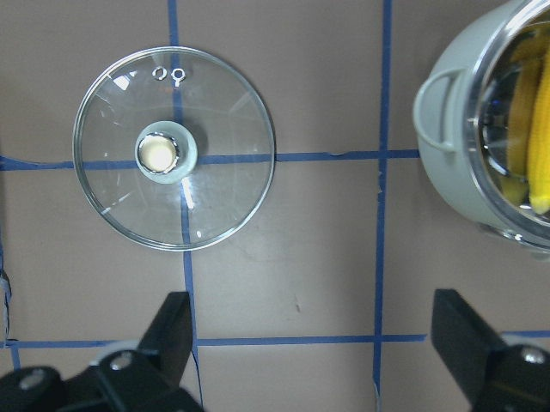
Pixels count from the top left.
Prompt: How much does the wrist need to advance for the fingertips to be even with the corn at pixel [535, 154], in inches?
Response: 9.9 in

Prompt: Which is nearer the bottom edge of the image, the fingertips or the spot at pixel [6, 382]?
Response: the spot at pixel [6, 382]

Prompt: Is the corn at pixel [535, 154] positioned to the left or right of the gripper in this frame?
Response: right

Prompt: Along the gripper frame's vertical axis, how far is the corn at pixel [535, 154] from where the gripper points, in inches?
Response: 1.5 in up

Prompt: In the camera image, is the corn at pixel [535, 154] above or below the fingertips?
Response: above

